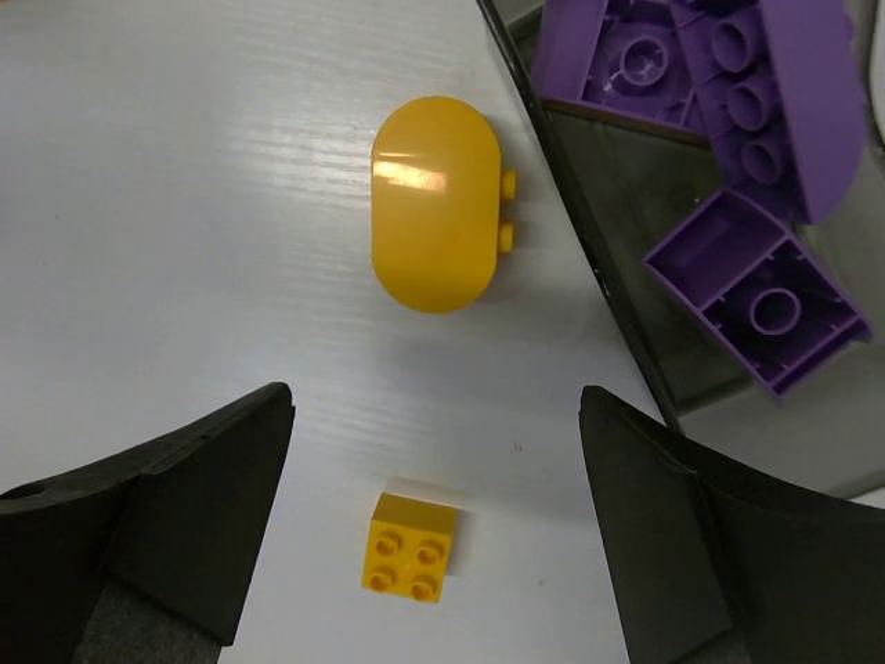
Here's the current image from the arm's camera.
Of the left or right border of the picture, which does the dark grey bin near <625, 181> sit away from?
Left

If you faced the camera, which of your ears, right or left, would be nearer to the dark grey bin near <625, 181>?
Left

